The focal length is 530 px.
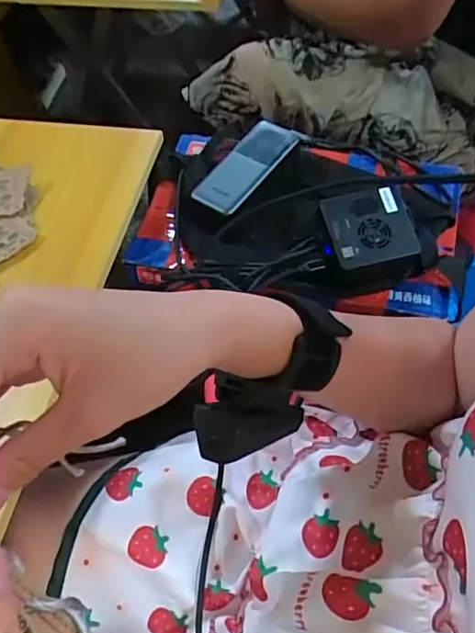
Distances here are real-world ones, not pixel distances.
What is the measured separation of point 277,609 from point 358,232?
31.3cm

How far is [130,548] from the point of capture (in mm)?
400

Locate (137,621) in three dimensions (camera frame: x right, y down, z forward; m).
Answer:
(-0.078, 0.239, 0.414)

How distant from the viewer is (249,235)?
1.871 ft

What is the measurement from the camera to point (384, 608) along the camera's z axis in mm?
266

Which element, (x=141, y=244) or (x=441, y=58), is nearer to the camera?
(x=141, y=244)

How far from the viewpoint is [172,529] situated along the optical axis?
16.32 inches

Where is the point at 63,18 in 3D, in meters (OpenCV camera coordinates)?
(-0.331, -0.569, 1.031)

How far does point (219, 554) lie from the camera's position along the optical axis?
0.411 meters

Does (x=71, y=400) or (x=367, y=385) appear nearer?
(x=71, y=400)

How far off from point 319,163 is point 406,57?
248mm

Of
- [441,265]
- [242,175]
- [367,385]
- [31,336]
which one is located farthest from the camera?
[242,175]

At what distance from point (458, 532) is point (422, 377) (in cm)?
10.9

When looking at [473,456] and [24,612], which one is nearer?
[24,612]

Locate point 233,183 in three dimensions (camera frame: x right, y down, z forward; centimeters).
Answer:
(-0.3, -13.7, 54.7)

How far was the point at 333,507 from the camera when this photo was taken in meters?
0.357

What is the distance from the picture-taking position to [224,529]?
1.357 feet

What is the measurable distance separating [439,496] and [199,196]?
14.80 inches

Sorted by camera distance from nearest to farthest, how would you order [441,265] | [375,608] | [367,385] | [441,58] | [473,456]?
1. [473,456]
2. [375,608]
3. [367,385]
4. [441,265]
5. [441,58]

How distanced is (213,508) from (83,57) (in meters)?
1.099

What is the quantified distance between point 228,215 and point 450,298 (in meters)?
0.233

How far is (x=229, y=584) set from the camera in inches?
15.92

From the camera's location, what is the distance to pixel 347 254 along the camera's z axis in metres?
0.474
